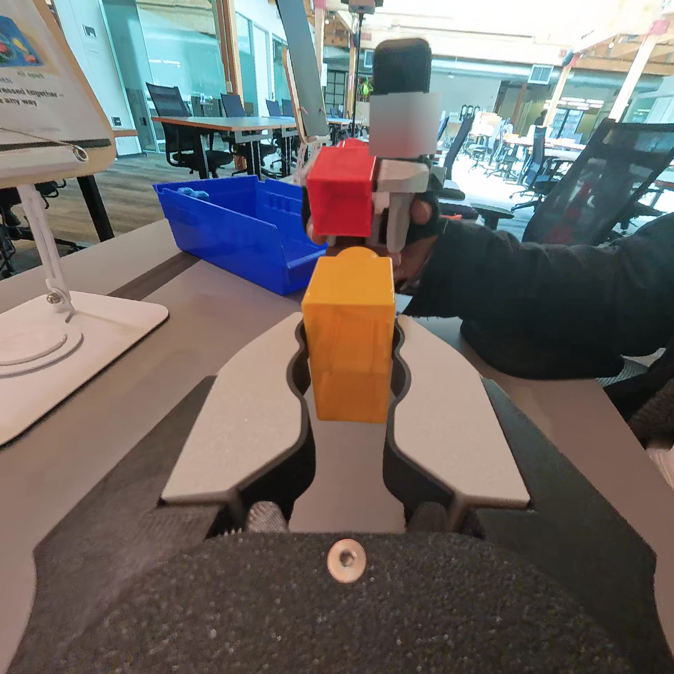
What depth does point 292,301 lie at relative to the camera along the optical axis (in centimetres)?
45.2

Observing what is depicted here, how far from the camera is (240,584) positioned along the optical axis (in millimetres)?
46

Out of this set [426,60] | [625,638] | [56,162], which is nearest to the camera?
[625,638]

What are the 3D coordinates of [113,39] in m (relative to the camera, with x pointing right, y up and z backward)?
(-3.192, 4.292, -4.839)

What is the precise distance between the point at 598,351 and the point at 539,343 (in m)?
0.07

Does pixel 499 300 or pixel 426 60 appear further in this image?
pixel 499 300

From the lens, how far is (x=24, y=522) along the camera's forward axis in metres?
0.20

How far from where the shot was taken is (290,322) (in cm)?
11.9

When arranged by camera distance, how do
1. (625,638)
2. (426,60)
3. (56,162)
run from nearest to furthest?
(625,638) → (426,60) → (56,162)

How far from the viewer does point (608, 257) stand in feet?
1.08

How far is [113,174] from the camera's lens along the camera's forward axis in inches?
173.82

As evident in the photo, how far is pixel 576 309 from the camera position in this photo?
0.33m

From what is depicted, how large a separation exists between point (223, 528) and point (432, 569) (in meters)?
0.04

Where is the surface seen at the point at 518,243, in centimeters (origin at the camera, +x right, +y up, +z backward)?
(19.6, 9.9, -33.1)

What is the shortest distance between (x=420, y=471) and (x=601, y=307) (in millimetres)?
378

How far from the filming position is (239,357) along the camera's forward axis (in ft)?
0.33

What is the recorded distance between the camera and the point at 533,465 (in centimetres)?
6.6

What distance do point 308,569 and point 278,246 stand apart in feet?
1.28

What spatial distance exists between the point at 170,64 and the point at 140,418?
6.87m

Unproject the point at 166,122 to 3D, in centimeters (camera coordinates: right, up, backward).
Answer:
(-143.2, 182.0, -280.6)

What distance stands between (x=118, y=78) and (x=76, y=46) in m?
0.64

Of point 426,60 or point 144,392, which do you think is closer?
point 426,60
